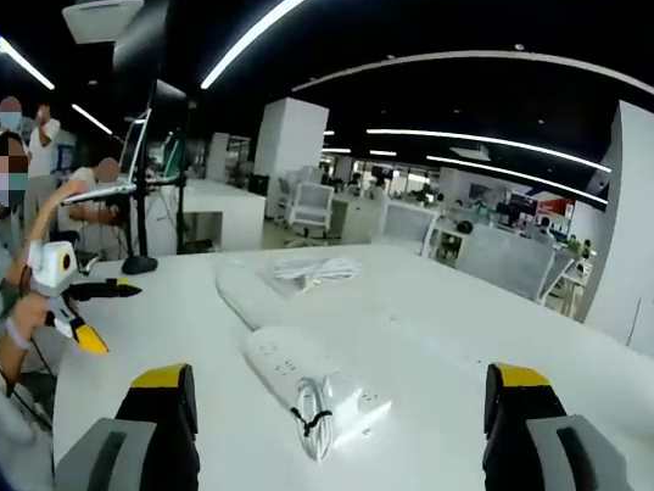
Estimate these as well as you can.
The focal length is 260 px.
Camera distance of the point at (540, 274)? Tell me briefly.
Close to 0.81 m.
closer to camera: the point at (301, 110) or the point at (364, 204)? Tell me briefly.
The point at (364, 204) is closer.
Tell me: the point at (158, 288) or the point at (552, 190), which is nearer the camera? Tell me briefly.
The point at (158, 288), I think.
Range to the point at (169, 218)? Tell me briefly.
Roughly 1.76 m.
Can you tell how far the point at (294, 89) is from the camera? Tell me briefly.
Looks like 3.94 m.
